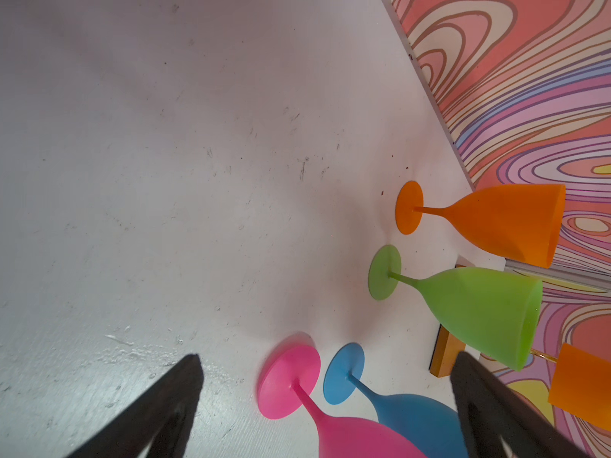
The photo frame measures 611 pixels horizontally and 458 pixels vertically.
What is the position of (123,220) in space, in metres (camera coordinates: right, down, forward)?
(-0.116, -0.006, 0.172)

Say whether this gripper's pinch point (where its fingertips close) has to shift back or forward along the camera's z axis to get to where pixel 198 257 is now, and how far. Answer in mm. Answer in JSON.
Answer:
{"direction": "forward", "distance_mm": 109}

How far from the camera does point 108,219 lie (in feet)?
0.550

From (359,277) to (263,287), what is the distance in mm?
139

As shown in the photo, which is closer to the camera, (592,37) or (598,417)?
(592,37)

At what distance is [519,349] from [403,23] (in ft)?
1.241

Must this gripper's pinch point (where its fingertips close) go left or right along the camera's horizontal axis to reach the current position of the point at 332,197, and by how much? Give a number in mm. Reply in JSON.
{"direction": "right", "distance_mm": 25}

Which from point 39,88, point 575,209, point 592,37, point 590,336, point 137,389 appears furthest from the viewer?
point 590,336

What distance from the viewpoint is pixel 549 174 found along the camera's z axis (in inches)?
17.36

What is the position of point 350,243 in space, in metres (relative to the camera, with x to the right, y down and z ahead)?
(0.055, 0.016, 0.307)

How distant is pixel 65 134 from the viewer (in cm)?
15.1

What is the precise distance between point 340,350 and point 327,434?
0.137m

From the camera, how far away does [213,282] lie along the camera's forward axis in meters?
0.213

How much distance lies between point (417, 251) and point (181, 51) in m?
0.382

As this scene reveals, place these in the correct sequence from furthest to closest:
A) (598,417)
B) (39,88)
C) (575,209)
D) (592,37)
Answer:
1. (575,209)
2. (598,417)
3. (592,37)
4. (39,88)

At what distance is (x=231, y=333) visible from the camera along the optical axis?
22.9cm

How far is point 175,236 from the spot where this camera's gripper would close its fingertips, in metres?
0.146

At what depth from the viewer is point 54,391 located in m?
0.166

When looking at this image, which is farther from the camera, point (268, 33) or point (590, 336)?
point (590, 336)

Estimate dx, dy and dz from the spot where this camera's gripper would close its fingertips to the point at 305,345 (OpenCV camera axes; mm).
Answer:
(-5, 69, 186)

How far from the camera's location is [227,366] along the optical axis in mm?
232

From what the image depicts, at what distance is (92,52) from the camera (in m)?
0.152

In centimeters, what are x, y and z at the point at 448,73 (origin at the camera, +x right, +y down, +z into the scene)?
(21.4, -21.6, 36.3)

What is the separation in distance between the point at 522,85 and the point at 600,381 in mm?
367

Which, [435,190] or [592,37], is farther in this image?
[435,190]

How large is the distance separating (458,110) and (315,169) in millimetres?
316

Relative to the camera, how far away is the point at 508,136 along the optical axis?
16.15 inches
